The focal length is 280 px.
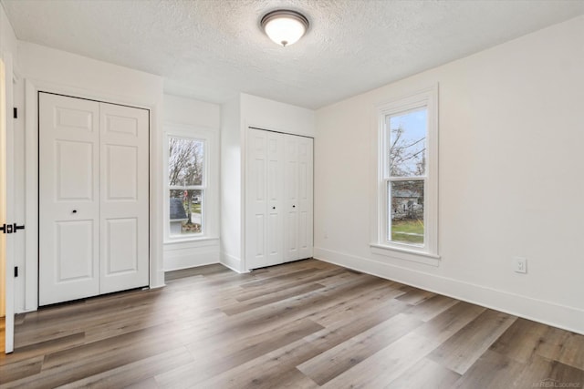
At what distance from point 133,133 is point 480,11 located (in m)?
3.64

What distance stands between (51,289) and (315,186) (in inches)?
148

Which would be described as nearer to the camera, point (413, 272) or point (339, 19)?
point (339, 19)

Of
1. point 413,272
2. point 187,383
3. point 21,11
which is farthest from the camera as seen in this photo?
point 413,272

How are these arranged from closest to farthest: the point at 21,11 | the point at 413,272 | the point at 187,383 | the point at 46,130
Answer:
1. the point at 187,383
2. the point at 21,11
3. the point at 46,130
4. the point at 413,272

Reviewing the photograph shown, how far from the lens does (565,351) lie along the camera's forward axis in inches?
82.4

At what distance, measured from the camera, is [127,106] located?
332 centimetres

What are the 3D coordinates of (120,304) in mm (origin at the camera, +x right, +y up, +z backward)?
(-1788, -1154, -2949)

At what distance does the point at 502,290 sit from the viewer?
9.21 ft

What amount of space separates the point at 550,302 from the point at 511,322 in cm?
37

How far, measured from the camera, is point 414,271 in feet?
11.6

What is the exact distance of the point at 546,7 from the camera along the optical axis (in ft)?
7.29

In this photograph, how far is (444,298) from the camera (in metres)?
3.14

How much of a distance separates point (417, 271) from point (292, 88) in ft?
9.63

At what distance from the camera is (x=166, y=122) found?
4180mm

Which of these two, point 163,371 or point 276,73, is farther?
point 276,73

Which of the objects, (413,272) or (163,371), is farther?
(413,272)

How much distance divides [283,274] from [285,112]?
2.57 meters

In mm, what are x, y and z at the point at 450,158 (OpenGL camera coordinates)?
(1800, 405, -3209)

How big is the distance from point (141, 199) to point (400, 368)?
315cm

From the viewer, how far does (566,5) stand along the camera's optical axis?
2205 millimetres

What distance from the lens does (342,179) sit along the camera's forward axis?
451 centimetres

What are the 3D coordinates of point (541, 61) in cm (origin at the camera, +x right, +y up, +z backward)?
(227, 121, -256)
